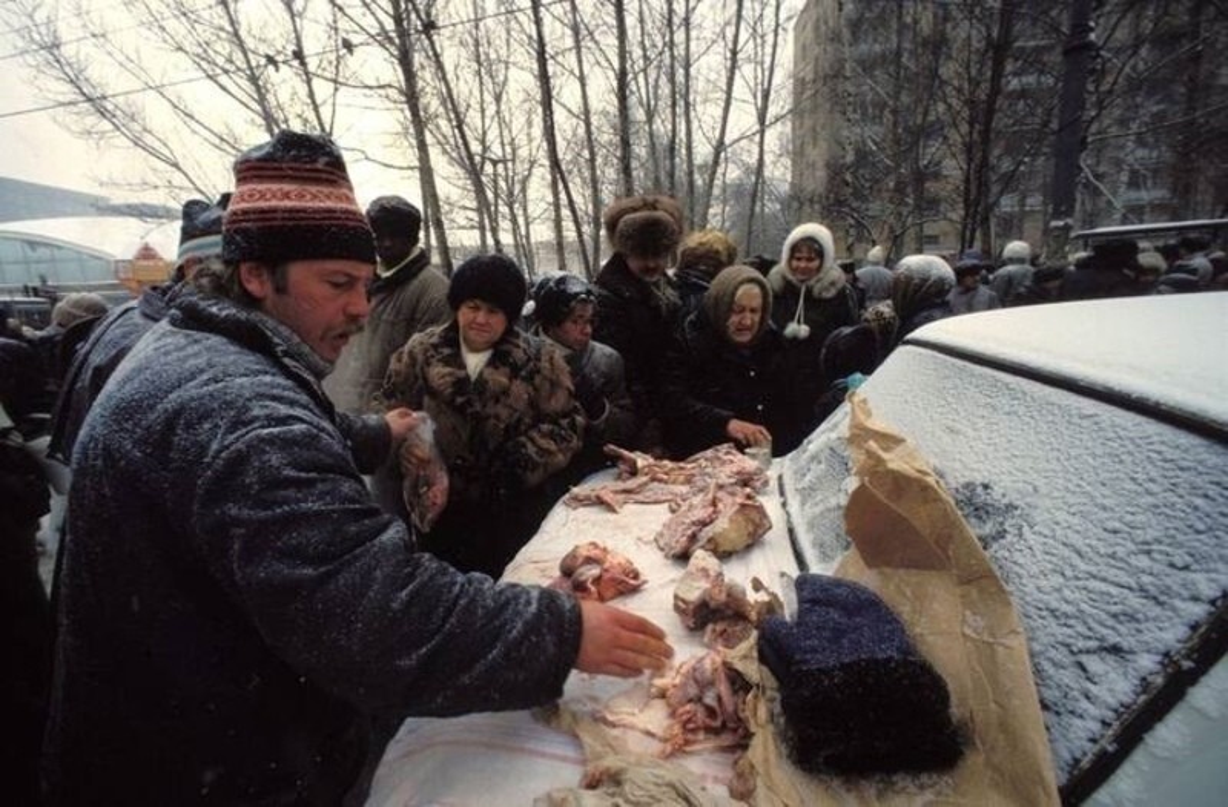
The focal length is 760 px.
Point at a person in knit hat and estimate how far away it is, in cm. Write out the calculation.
Pixel: (490, 415)
Opposite edges: (478, 255), (499, 574)
Size in pixels = √((499 - 478)² + (574 - 255)²) = 320 px
Actual size ≈ 91.2 cm
Distance = focal length × actual size / size in pixels = 760 × 91.2 / 320 = 216.6 cm
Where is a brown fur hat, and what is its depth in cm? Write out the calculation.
Pixel: (643, 224)
Opposite edges: (605, 226), (680, 224)
Size in pixels = √((680 - 605)² + (226 - 224)²) = 75 px
Actual size ≈ 27.0 cm
Distance = focal length × actual size / size in pixels = 760 × 27.0 / 75 = 273.6 cm
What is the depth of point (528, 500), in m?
2.19
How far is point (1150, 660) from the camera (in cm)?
87.4
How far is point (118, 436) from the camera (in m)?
1.08
